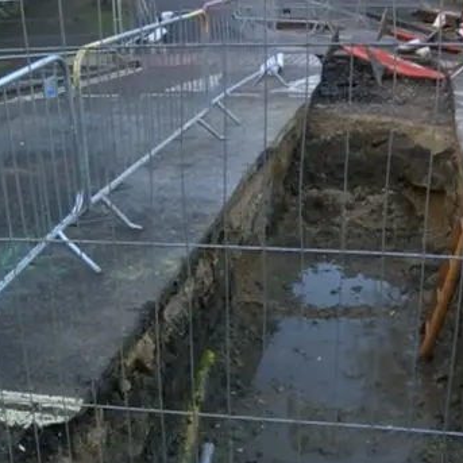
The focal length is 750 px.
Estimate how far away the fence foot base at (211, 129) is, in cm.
656.2
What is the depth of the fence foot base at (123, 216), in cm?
473.0
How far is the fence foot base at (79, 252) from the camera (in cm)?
421.1
